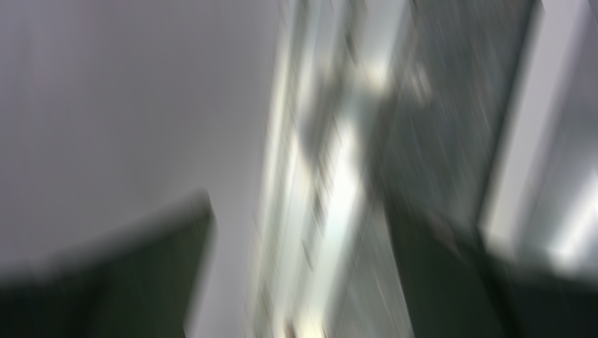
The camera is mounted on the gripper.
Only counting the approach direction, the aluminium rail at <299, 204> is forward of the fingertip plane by 33 mm.
